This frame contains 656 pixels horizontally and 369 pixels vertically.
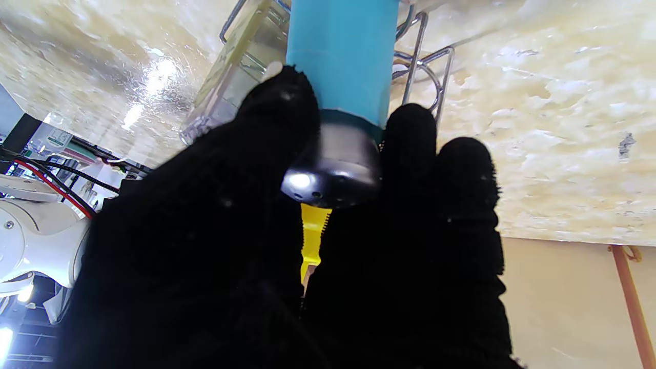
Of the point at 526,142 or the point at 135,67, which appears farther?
the point at 135,67

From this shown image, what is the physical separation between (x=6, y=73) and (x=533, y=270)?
0.850 m

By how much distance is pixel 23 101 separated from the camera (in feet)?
1.754

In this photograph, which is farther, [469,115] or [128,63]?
[128,63]

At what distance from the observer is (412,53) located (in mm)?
173

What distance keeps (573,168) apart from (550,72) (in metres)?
0.117

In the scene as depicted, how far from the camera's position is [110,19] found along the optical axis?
0.229 meters

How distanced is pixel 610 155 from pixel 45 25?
503mm

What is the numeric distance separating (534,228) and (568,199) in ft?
0.347

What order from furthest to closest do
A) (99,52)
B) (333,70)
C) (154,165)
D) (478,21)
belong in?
(154,165), (99,52), (478,21), (333,70)

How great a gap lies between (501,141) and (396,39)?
0.416ft

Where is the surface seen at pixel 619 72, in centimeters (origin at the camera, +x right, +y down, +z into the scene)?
(15.5, -6.1, 14.4)

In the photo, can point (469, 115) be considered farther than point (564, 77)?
Yes

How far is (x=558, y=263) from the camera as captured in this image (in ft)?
1.281

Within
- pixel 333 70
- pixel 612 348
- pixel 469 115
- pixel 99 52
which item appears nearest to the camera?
pixel 333 70

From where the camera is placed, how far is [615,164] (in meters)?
0.210

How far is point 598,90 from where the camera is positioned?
0.517 feet

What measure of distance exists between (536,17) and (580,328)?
1.307ft

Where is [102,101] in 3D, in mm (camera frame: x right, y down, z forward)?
(-330, -130, 410)

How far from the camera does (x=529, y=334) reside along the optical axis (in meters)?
0.374

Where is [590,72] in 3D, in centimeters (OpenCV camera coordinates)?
(14.4, -6.3, 15.0)

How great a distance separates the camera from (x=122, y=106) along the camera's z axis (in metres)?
0.401

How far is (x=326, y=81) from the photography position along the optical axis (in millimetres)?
108
